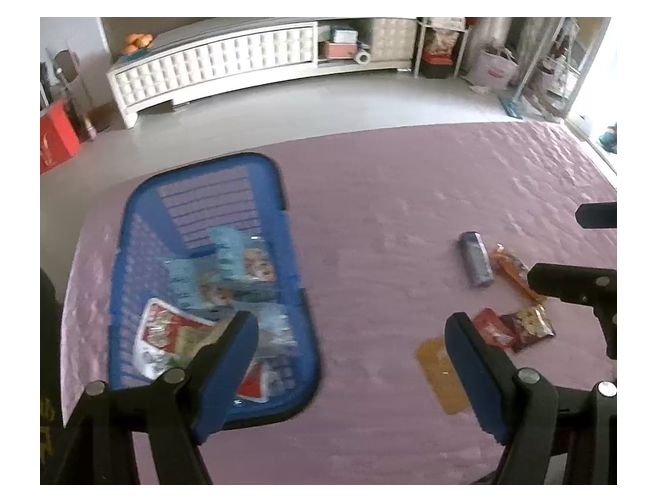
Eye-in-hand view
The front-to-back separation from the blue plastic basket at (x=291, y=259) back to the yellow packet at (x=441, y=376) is 5 cm.
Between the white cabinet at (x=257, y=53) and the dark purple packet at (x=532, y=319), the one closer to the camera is the dark purple packet.
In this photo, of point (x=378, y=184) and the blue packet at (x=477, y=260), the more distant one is point (x=378, y=184).
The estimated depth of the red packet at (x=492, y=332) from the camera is 33 cm.
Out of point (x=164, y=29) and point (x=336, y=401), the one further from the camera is point (x=164, y=29).
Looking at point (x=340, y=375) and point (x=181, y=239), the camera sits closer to point (x=340, y=375).
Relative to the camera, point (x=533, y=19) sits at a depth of 112 cm.
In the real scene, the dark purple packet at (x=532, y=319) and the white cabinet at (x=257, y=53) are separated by 160 cm, point to point.
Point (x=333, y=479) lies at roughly 25 cm from the camera.
